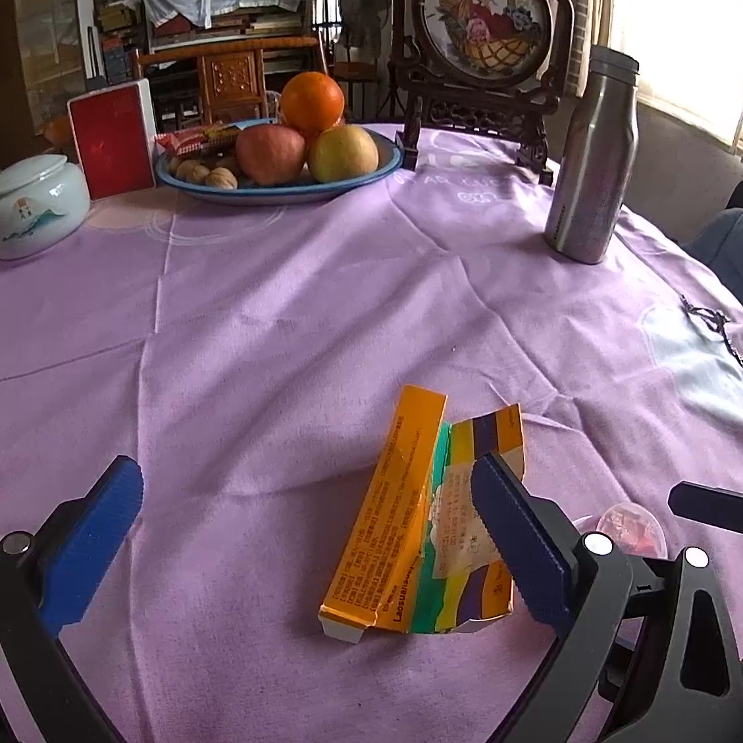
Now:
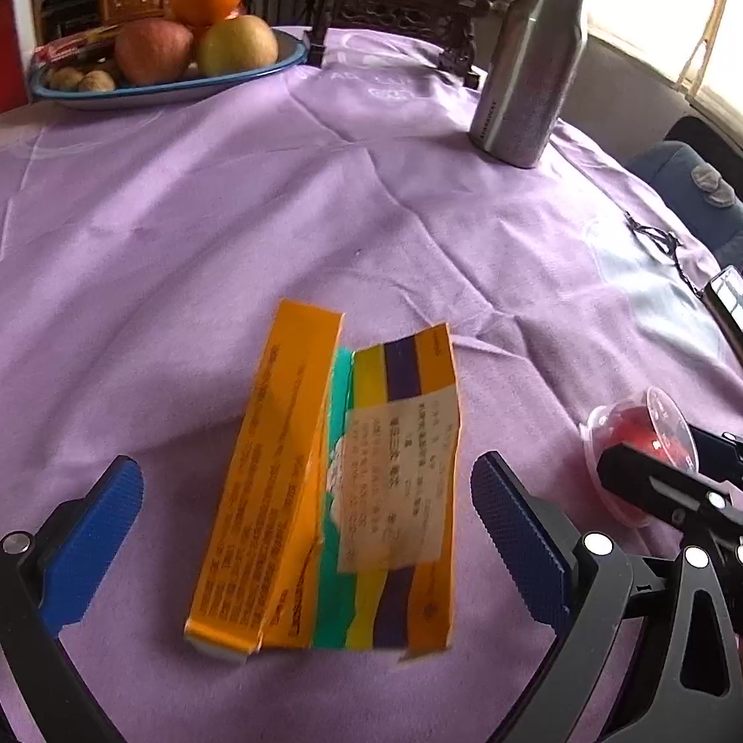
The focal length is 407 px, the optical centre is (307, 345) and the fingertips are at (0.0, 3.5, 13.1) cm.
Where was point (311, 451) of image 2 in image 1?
[423, 488]
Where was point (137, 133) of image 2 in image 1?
[265, 232]
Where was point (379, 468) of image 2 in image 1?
[466, 506]
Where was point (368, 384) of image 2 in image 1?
[461, 448]
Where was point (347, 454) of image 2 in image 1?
[444, 497]
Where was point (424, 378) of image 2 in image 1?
[500, 444]
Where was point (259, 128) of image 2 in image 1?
[370, 235]
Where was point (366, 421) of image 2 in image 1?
[458, 474]
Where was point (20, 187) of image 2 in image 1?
[164, 270]
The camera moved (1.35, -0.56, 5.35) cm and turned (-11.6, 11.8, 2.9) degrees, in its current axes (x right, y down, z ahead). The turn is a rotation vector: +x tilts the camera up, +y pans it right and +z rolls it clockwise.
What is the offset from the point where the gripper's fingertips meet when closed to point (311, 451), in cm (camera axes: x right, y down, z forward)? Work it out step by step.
Match in image 1: (423, 488)
Lens distortion: too large to triangulate
Depth ≈ 10.4 cm
Right of the camera = (x - centre x) · depth / focal length = (311 - 307) · 10.4 / 407 = 0.1 cm
Down from the camera = (y - centre y) · depth / focal length = (451 - 345) · 10.4 / 407 = 2.7 cm
From the fingertips = (right, down, depth) - fingertips = (0.1, 2.7, 10.4) - (0.0, 3.5, 13.1) = (0.1, -0.8, -2.7) cm
If I closed now, would that point be between the fingertips? maybe
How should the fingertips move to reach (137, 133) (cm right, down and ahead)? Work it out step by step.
Match in image 1: (265, 232)
Lens distortion: too large to triangulate
Depth ≈ 24.4 cm
Right of the camera ≈ -12.2 cm
Down from the camera ≈ -15.2 cm
From the fingertips = (right, down, depth) - fingertips = (-12.2, -15.2, 24.4) - (0.0, 3.5, 13.1) = (-12.2, -18.7, 11.3) cm
If I closed now, would that point be between the fingertips? no
